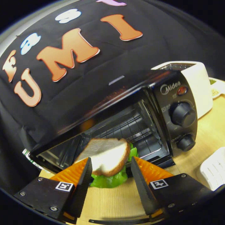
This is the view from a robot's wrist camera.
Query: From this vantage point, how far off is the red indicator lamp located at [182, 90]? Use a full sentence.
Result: The red indicator lamp located at [182, 90] sits 0.097 metres from the camera.
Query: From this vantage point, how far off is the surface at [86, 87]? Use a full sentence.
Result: The surface at [86, 87] sits 0.559 metres from the camera.
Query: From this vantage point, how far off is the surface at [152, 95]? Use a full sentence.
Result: The surface at [152, 95] sits 0.101 metres from the camera.
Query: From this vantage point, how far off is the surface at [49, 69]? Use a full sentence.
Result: The surface at [49, 69] sits 0.500 metres from the camera.
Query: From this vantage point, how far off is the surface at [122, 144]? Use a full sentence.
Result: The surface at [122, 144] sits 0.171 metres from the camera.
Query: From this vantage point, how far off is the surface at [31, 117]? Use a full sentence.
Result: The surface at [31, 117] sits 0.655 metres from the camera.
